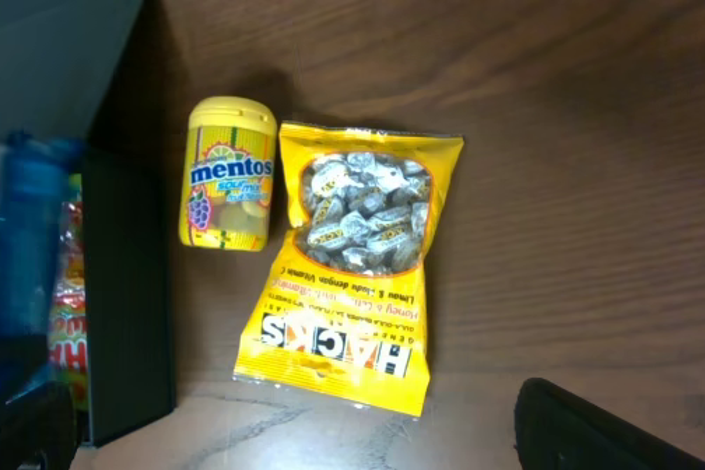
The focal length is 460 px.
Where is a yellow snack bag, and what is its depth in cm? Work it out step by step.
Position in the image: (335, 335)
Endpoints: (328, 393), (378, 131)
Size in the image = √((378 - 328)² + (393 - 131)²) = 267 px
Real size ≈ 15.9 cm
Depth = focal length · real size / size in the image = 460 · 15.9 / 267 = 27.4 cm
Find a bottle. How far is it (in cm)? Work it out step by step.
Position in the image: (231, 137)
Endpoints: (220, 247), (237, 98)
Size in the image = √((237 - 220)² + (247 - 98)²) = 150 px
Real size ≈ 9.0 cm
Depth = focal length · real size / size in the image = 460 · 9.0 / 150 = 27.6 cm
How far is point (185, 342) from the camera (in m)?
0.34
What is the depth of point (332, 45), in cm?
30.8
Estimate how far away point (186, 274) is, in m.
0.34
